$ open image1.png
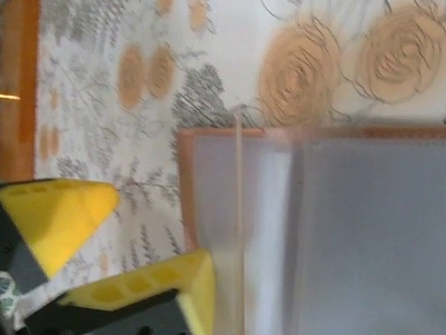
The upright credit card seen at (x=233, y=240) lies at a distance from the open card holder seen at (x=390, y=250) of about 2.9 in.
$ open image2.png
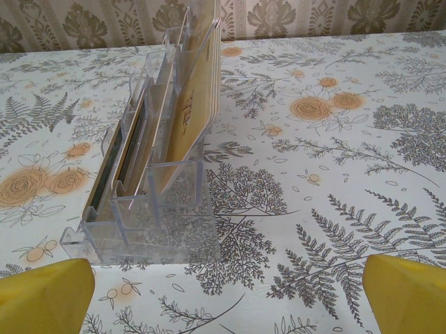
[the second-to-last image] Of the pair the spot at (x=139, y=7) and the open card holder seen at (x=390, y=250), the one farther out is the spot at (x=139, y=7).
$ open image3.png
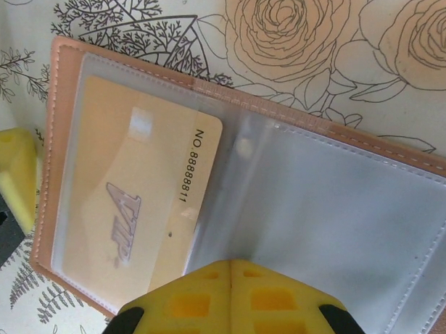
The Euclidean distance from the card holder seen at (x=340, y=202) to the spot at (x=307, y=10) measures 2.2 in.
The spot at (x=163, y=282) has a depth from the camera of 4.4 in.
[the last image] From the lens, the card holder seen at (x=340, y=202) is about 3.3 in away.
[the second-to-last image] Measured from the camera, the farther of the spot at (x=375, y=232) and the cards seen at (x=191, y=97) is the spot at (x=375, y=232).
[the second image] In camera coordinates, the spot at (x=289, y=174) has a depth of 8.8 in.
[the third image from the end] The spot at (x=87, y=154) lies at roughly 13.4 in from the camera.
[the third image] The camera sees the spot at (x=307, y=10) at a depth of 3.1 in.
